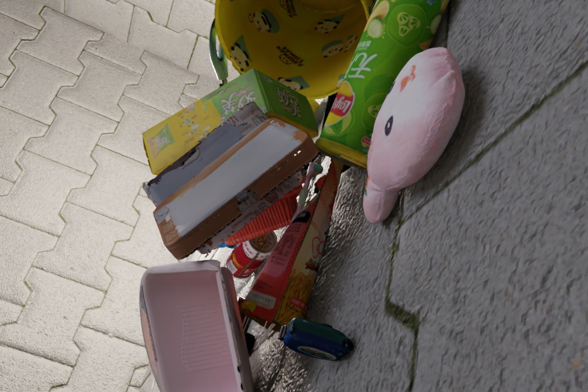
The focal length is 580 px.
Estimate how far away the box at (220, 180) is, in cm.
67.6
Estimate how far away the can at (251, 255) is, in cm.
98.0
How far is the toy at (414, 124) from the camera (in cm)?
49.2
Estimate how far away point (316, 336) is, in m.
0.487
